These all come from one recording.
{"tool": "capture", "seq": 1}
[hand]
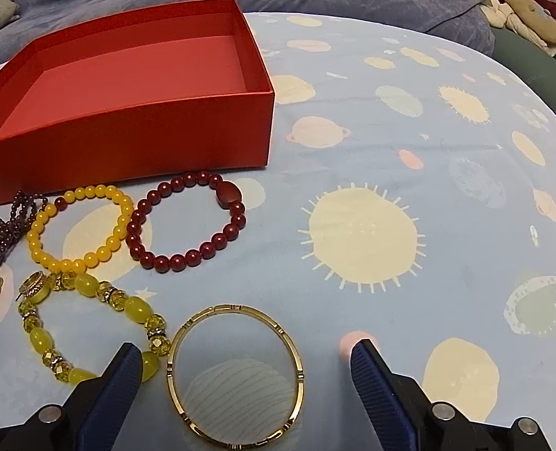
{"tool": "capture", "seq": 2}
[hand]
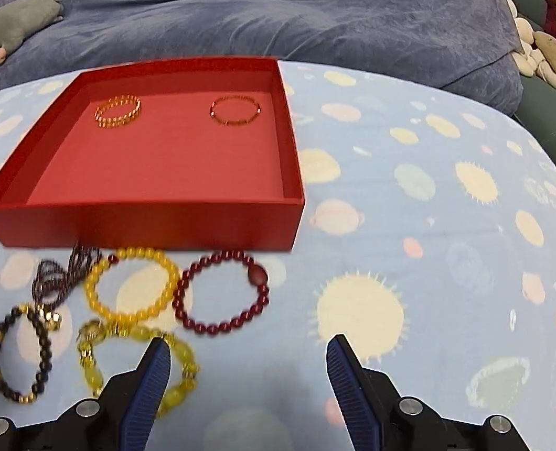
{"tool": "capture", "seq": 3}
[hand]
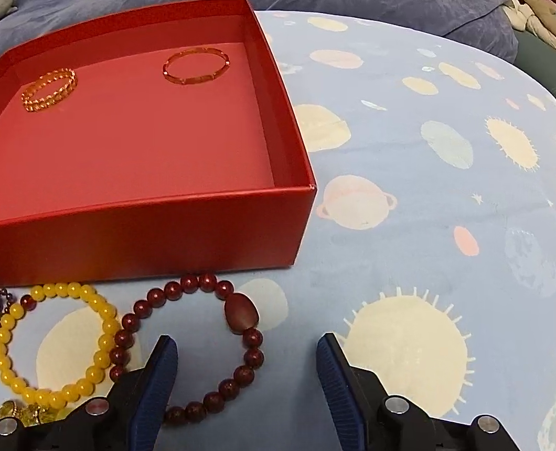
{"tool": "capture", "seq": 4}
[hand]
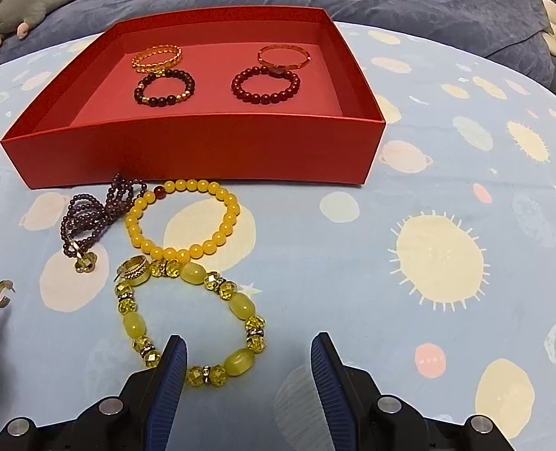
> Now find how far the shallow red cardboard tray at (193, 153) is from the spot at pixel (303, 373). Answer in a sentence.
The distance separating the spot at pixel (303, 373) and the shallow red cardboard tray at (193, 153) is roughly 5.1 inches.
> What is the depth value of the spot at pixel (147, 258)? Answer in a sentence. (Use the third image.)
As far as I can tell, the spot at pixel (147, 258) is 4.5 inches from the camera.
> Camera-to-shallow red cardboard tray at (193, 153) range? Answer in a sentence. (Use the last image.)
The depth of the shallow red cardboard tray at (193, 153) is 7.0 inches.
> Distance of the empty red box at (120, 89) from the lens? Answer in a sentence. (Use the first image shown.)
The distance from the camera to the empty red box at (120, 89) is 9.5 inches.
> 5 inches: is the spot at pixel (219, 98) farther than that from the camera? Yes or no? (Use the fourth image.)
yes
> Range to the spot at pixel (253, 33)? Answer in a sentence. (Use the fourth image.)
As far as I can tell, the spot at pixel (253, 33) is 12.9 inches from the camera.
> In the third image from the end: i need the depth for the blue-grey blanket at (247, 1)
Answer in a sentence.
From the lens, the blue-grey blanket at (247, 1) is about 35.3 inches away.
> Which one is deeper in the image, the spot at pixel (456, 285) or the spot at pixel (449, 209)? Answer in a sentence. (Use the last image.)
Between the spot at pixel (449, 209) and the spot at pixel (456, 285), the object deeper in the scene is the spot at pixel (449, 209).
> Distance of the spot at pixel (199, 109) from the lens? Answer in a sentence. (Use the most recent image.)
The camera sees the spot at pixel (199, 109) at a depth of 9.7 inches.
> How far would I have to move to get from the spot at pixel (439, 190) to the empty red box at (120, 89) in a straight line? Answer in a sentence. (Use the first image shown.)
The straight-line distance between the spot at pixel (439, 190) and the empty red box at (120, 89) is 10.4 inches.
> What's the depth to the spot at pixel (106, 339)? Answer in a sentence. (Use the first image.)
Measured from the camera, the spot at pixel (106, 339) is 4.8 inches away.
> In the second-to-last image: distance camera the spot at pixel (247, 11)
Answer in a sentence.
The distance from the camera to the spot at pixel (247, 11) is 8.8 inches.
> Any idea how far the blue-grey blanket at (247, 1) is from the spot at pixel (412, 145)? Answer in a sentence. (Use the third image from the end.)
The real-world distance between the blue-grey blanket at (247, 1) and the spot at pixel (412, 145) is approximately 35.2 inches.
